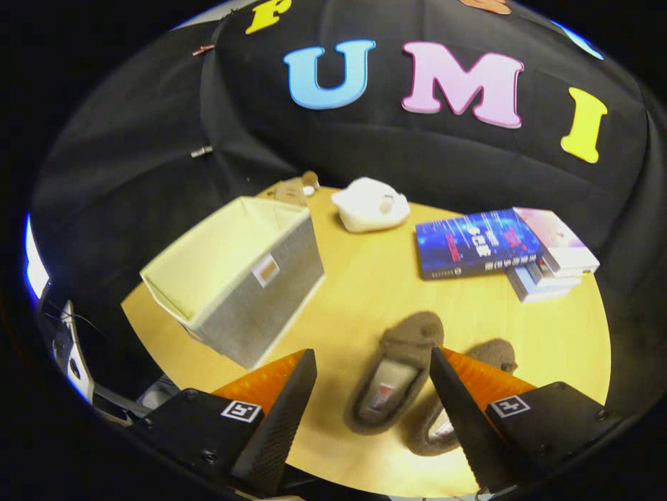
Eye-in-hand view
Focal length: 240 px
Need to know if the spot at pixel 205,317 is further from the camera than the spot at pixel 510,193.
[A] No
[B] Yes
A
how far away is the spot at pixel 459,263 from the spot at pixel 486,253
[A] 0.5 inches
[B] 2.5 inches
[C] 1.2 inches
B
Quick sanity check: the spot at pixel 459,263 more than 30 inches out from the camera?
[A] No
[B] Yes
A
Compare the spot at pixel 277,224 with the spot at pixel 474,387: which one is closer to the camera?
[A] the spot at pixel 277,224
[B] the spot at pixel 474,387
B
